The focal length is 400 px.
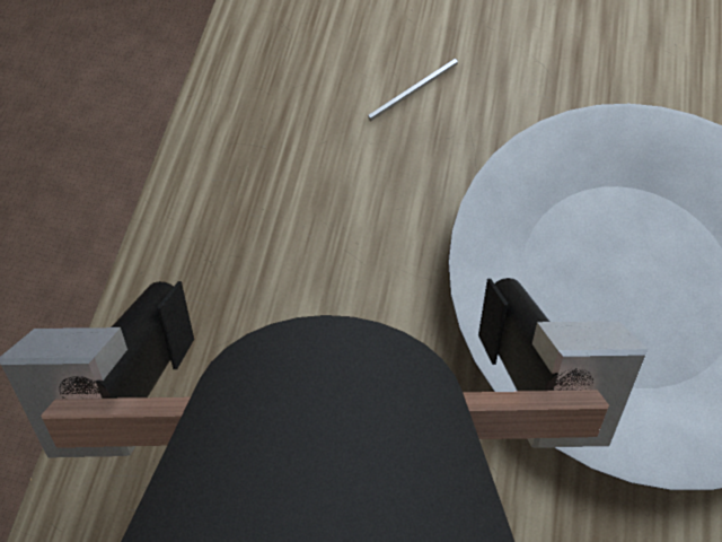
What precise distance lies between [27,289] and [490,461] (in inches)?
50.38

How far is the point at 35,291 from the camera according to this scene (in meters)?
1.065

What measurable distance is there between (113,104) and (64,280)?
541 mm

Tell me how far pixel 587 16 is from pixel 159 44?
4.460ft

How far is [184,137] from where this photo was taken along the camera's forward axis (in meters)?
0.267

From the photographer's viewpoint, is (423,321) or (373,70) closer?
(423,321)

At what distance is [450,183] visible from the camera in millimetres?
249

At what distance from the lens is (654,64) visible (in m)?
0.263

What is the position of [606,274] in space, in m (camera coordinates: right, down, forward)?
(0.137, 0.002, 0.225)

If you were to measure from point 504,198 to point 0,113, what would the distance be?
5.216 ft

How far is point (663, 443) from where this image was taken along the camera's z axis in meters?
0.193

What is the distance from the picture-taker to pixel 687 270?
0.224 m

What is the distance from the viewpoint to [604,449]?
7.45 inches

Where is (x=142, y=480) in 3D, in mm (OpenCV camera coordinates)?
(-115, 110, 213)

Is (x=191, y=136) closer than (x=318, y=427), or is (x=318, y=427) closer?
(x=318, y=427)

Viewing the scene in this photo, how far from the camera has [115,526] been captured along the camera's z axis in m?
0.208

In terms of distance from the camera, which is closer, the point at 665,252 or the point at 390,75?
the point at 665,252
